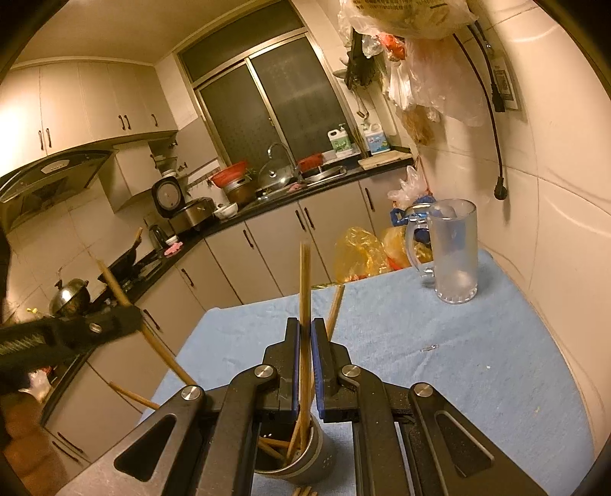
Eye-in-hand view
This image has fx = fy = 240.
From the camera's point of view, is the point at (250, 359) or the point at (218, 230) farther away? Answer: the point at (218, 230)
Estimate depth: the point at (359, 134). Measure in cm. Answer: 148 centimeters
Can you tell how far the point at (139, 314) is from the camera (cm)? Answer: 13 centimeters
